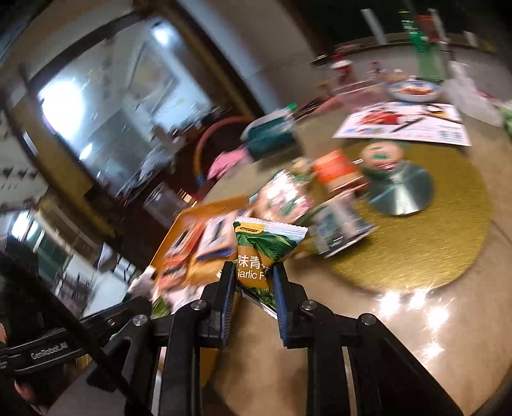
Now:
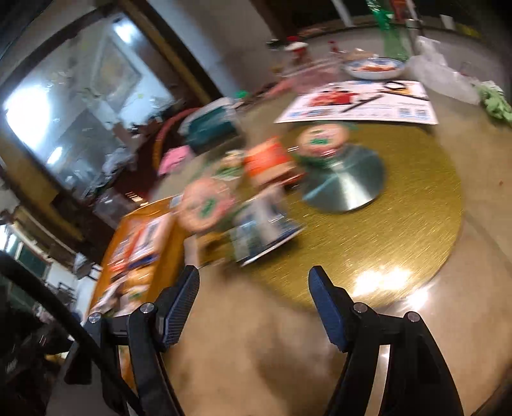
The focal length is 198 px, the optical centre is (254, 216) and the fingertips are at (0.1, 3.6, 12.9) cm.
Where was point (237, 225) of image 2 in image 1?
[317, 223]
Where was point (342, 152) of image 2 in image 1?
[399, 167]
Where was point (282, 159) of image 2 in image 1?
[349, 169]
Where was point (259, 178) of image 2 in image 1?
[332, 184]
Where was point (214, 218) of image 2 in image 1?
[292, 216]
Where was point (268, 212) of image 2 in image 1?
[346, 212]
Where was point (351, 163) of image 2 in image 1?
[407, 176]
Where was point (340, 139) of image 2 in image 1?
[397, 155]
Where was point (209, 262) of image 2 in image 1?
[292, 255]
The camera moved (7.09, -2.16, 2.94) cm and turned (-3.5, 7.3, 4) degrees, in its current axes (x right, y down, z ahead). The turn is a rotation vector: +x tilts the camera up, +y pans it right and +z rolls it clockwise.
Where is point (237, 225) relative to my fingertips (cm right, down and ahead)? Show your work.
Same point in image 1: (317, 223)
Lens distortion: small
Corrected for the turn = (317, 223) rotated by (3.5, -7.3, -4) degrees = (290, 207)
Parallax in x = 290 - 237 = 53 px
Pixels from centre = 290 - 254 = 36 px
Depth = (focal length * move right - pixels from centre * move ahead) / parallax = (198 * 7.09 - 36 * 2.94) / 53 = (1403.82 - 105.84) / 53 = 1297.98 / 53 = 24.5 cm
Right of the camera = (x - centre x) * depth / focal length = (237 - 254) * 24.5 / 198 = -2.1 cm
Down from the camera = (y - centre y) * depth / focal length = (225 - 216) * 24.5 / 198 = 1.1 cm
Offset = (right, down, depth) - fingertips = (-2.1, 1.1, 24.5) - (0.1, 3.6, 12.9) = (-2.2, -2.5, 11.6) cm
Would closing now pinch that exact spot? no
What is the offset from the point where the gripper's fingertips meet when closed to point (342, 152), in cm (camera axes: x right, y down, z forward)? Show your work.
Same point in image 1: (399, 167)
Lens distortion: too large to triangulate
Depth by eye ≈ 23.9 cm
Right of the camera ≈ 12.0 cm
Down from the camera ≈ -8.7 cm
Offset = (right, down, depth) - fingertips = (12.0, -8.7, 23.9) - (0.1, 3.6, 12.9) = (11.9, -12.3, 11.0) cm
Would closing now pinch that exact spot? no
